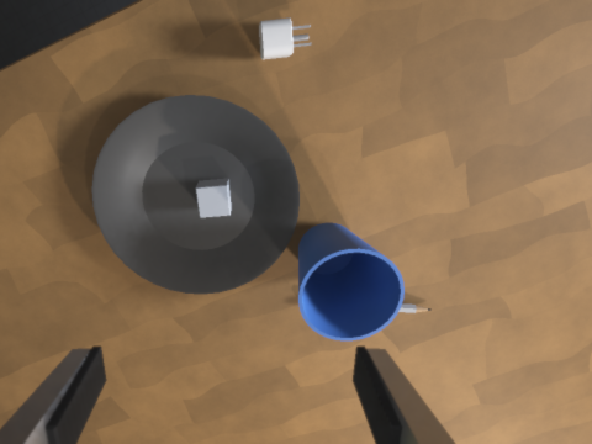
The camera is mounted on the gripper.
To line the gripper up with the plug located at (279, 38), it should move 3.0 cm right and 10.2 cm up.
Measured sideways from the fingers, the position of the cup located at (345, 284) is 10.4 cm right.
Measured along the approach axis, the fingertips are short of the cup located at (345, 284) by 25.3 cm.
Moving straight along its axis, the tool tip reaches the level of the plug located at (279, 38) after 23.9 cm.
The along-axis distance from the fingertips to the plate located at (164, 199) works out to 27.3 cm.
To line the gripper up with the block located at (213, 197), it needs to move 2.4 cm left.
